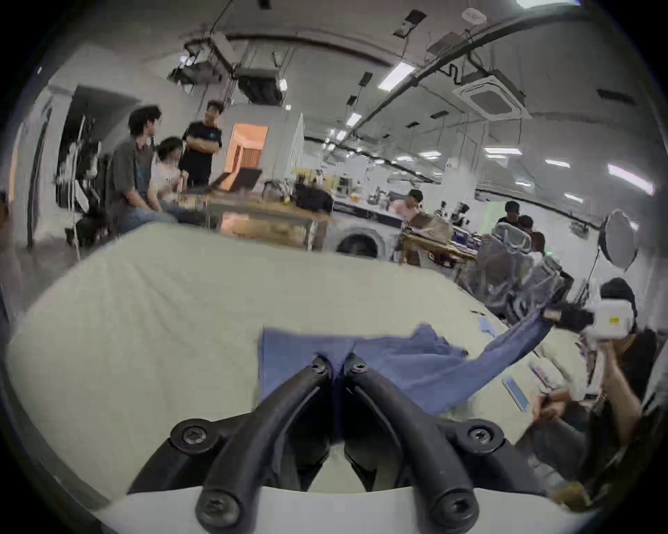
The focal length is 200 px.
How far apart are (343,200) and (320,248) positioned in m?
0.399

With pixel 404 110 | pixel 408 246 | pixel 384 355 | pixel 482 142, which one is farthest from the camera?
pixel 404 110

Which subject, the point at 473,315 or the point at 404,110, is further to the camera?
the point at 404,110

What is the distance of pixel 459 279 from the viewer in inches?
66.84

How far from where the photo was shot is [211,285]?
1.718 feet

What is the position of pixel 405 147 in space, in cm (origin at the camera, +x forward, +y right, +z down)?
(767.4, 327.5, -555.6)

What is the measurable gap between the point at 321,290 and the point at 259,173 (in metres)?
1.227

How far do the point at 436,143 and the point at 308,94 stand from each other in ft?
17.416

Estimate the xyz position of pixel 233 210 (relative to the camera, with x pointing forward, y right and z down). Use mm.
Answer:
(1143, -648, -368)

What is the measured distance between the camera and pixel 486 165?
5323 millimetres

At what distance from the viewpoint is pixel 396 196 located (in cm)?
274.0

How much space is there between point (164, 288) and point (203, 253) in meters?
0.294

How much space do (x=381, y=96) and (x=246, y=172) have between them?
7804 millimetres

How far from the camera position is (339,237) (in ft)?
4.836

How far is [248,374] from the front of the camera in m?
0.315

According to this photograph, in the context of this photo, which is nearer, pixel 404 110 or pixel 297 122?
pixel 297 122

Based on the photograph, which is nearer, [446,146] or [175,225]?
[175,225]

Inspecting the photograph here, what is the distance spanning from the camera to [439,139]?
5.851 metres

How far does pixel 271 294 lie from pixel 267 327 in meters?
0.178

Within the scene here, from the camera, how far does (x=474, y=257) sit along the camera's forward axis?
168.7cm

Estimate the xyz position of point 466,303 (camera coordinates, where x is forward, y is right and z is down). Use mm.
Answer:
(945, 739, 203)

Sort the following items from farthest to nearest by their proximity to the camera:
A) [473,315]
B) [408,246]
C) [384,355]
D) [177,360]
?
[408,246], [473,315], [384,355], [177,360]

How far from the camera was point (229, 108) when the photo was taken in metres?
4.061
